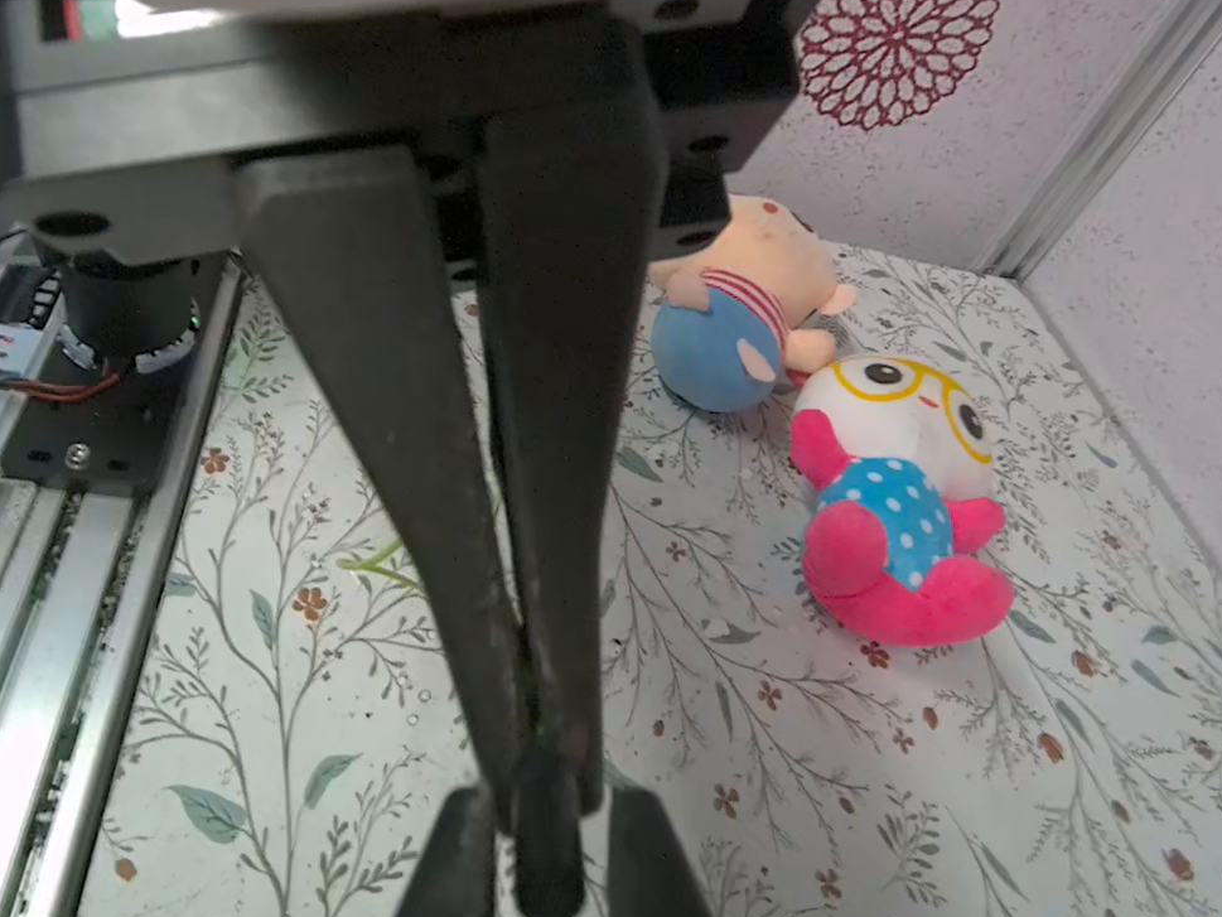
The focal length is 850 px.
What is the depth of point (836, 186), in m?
0.813
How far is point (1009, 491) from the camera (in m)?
0.626
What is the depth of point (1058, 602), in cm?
56.1
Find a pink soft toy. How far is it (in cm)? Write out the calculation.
Location: (887, 430)
Endpoints: (881, 355), (916, 646)
Apparent size = √((916 − 881)² + (646 − 355)²) = 293 px
True size ≈ 17.1 cm
Depth = focal length × true size / apparent size = 850 × 17.1 / 293 = 49.6 cm
